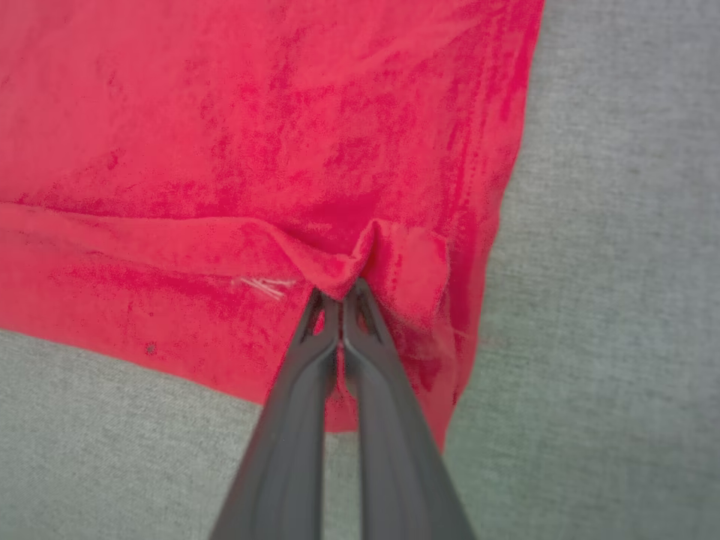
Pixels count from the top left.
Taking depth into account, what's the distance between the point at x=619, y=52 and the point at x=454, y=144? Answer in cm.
6.5 centimetres.
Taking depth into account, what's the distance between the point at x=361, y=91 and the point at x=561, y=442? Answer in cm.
13.6 centimetres.
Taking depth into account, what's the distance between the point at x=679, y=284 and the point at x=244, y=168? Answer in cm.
15.2 centimetres.
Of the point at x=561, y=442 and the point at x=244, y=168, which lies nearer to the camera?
The point at x=561, y=442.
